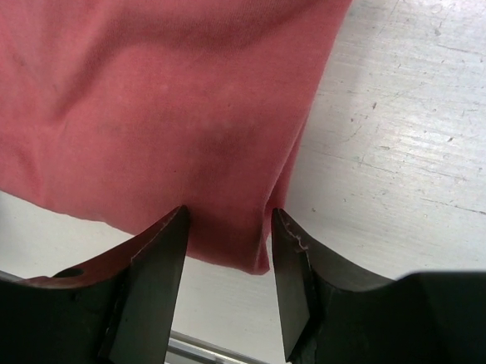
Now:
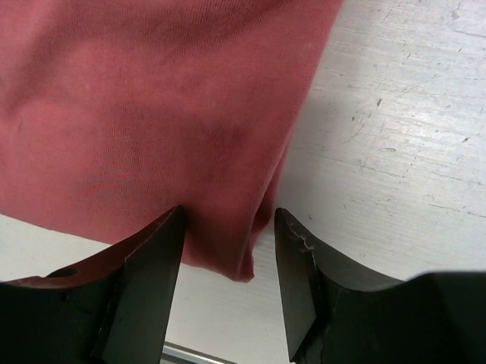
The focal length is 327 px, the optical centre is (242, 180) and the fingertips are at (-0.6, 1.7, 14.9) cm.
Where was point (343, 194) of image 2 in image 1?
[343, 189]
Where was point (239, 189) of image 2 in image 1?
[251, 181]
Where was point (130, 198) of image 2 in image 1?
[151, 191]
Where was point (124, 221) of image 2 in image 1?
[146, 211]
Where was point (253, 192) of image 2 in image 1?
[264, 184]
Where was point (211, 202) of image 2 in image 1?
[224, 197]
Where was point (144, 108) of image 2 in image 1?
[166, 109]
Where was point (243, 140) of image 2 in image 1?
[257, 139]
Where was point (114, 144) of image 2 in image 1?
[135, 140]
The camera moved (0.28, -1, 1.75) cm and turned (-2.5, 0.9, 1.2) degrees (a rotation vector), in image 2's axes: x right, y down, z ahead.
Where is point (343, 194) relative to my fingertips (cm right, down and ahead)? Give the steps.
Match in image 1: (343, 189)
Lens distortion: small
Corrected for the turn = (343, 189) rotated by (2.5, -0.9, -1.2) degrees = (337, 173)
Shift in y = 173 - 194 = -21 px
Pixels from centre = 173 - 180 = -7 px
Depth = (focal length * move down - pixels from centre * move ahead) / shift = (327 * (-1) - (-7) * 1.75) / (-21) = (-327 - (-12.25)) / (-21) = -314.75 / (-21) = 15.0 cm
Right of the camera = (x - centre x) * depth / focal length = (343 - 242) * 15.0 / 327 = 4.6 cm
Down from the camera = (y - centre y) * depth / focal length = (194 - 180) * 15.0 / 327 = 0.6 cm
Offset = (right, down, depth) - fingertips = (4.6, 0.6, 15.0) - (-0.6, 1.7, 14.9) = (5.2, -1.1, 0.1) cm
Is that point where the fingertips would close? no
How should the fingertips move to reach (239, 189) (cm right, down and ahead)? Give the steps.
Match in image 1: (251, 181)
Lens distortion: small
Corrected for the turn = (251, 181) rotated by (2.5, -0.9, -1.2) degrees = (246, 167)
Shift in y = 167 - 189 = -22 px
Pixels from centre = 167 - 180 = -13 px
Depth = (focal length * move down - pixels from centre * move ahead) / shift = (327 * (-1) - (-13) * 1.75) / (-22) = (-327 - (-22.75)) / (-22) = -304.25 / (-22) = 13.8 cm
Right of the camera = (x - centre x) * depth / focal length = (239 - 242) * 13.8 / 327 = -0.1 cm
Down from the camera = (y - centre y) * depth / focal length = (189 - 180) * 13.8 / 327 = 0.4 cm
Offset = (right, down, depth) - fingertips = (-0.1, 0.4, 13.8) - (-0.6, 1.7, 14.9) = (0.5, -1.3, -1.1) cm
Is that point where the fingertips would close? maybe
